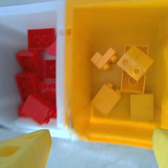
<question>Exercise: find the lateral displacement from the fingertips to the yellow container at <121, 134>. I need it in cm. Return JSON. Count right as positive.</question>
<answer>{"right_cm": 2.9}</answer>
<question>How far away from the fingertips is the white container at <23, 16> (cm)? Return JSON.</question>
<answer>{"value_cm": 16.8}</answer>
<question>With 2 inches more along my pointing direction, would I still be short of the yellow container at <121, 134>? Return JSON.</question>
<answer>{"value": true}</answer>
